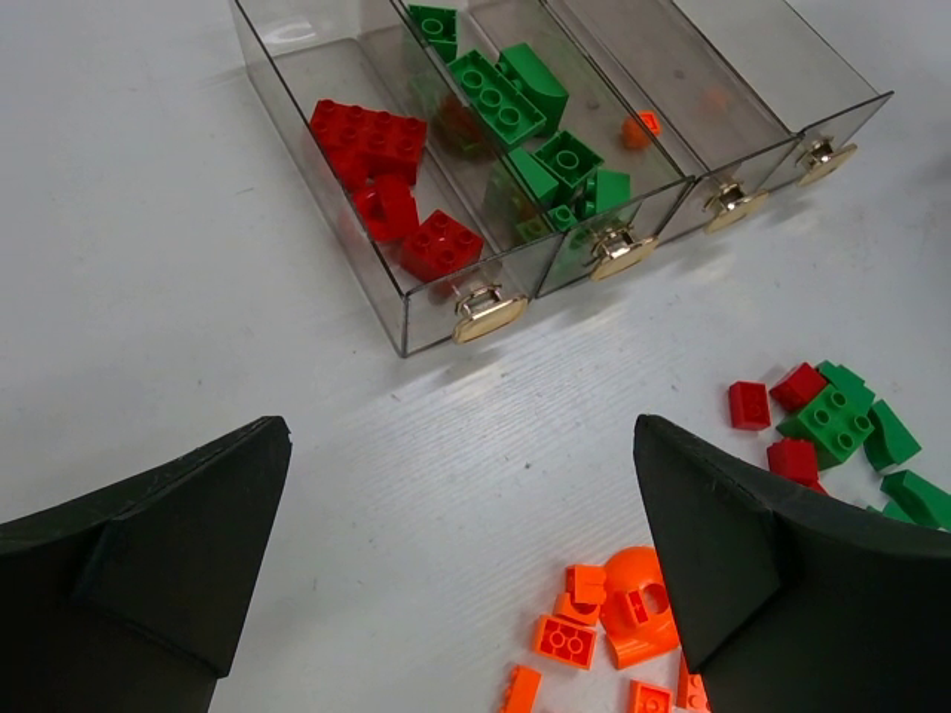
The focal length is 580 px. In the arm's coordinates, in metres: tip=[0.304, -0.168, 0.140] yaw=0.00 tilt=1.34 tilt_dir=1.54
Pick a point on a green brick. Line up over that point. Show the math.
Green brick: at (829, 422)
Where the gripper would land: (429, 524)
Gap right in the picture ≈ 0.201 m
Gap up in the picture ≈ 0.050 m
Picture right, in the arm's axes = (cos(yaw), sin(yaw)) = (cos(0.00), sin(0.00)) = (1.000, 0.000)
Picture up, in the arm's axes = (-sin(yaw), cos(yaw)) = (0.000, 1.000)
Move = gap right × picture right + gap up × picture up = 0.201 × (1.000, 0.000) + 0.050 × (0.000, 1.000) = (0.201, 0.050) m
New position = tip + move = (0.304, -0.168) + (0.201, 0.050) = (0.505, -0.118) m
Length of the move = √(0.201² + 0.050²) = 0.207 m
Lined up already (within 0.02 m)? 0.207 ≥ 0.02, so no
